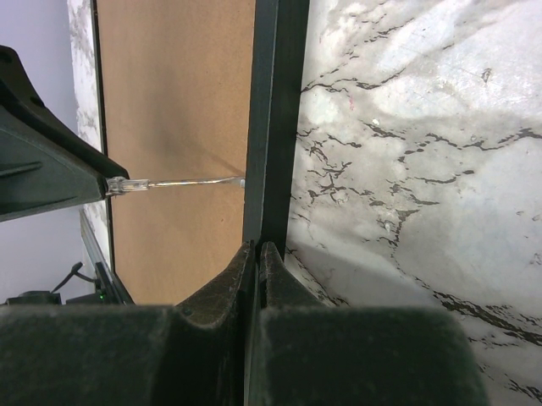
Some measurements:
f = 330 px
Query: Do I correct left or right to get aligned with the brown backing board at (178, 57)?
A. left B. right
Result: A
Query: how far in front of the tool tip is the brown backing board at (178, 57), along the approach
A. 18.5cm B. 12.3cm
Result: B
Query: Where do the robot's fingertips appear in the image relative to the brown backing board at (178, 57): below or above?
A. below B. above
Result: A
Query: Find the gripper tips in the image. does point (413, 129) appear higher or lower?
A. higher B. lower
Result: A
